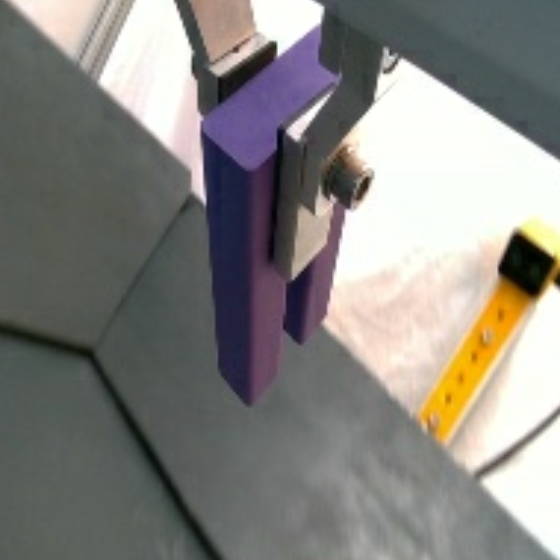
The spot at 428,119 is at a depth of 23.1 in.
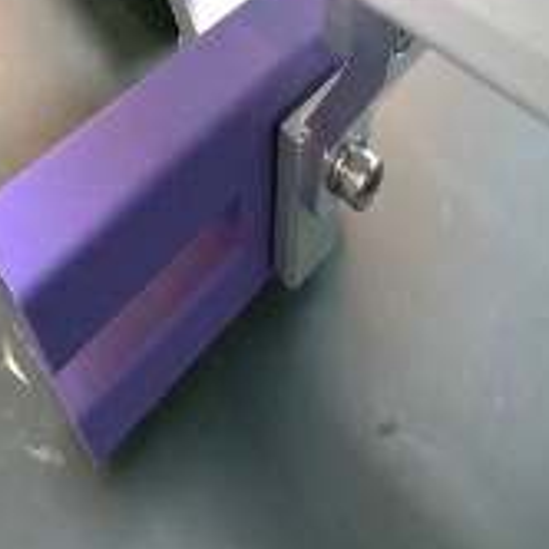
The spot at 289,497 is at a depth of 4.9 in.
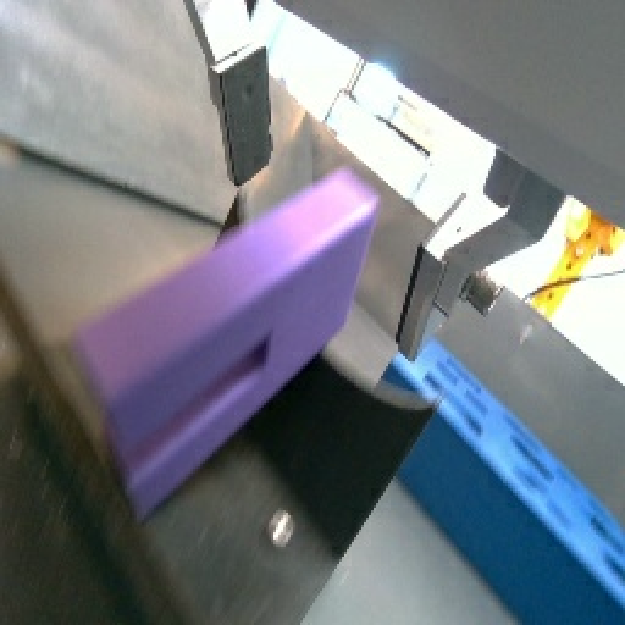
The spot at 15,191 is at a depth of 8.6 in.
